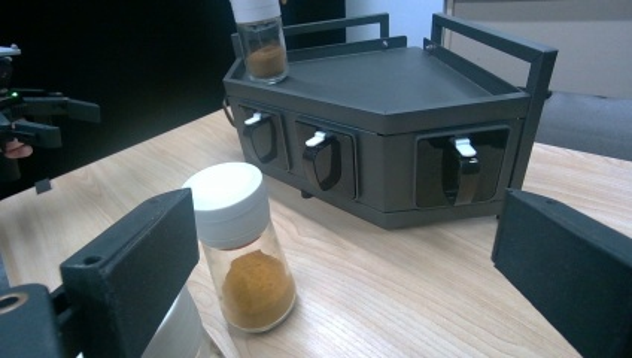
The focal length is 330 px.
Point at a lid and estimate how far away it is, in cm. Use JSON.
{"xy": [231, 206], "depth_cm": 19.2}
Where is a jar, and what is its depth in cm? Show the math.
Position in the image: (254, 279)
Endpoints: (207, 258), (276, 237)
Size in the image = √((276 − 207)² + (258 − 237)²) = 72 px
True size ≈ 4.9 cm
Distance from the camera = focal length × true size / size in the image = 330 × 4.9 / 72 = 22.5 cm
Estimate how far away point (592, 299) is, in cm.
6.7
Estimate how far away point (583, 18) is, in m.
1.056
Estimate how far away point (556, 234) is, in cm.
7.4
